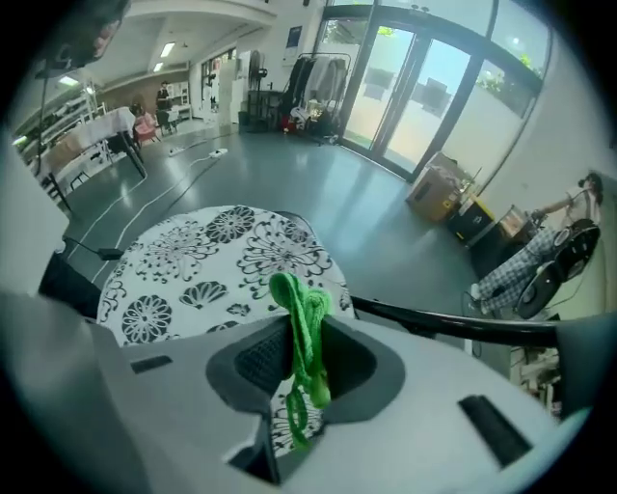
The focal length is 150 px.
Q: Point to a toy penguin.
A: I can't answer that: there isn't a toy penguin in the photo.
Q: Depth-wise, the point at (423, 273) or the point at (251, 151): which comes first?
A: Should be the point at (423, 273).
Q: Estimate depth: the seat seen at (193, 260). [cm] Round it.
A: Estimated at 19 centimetres.
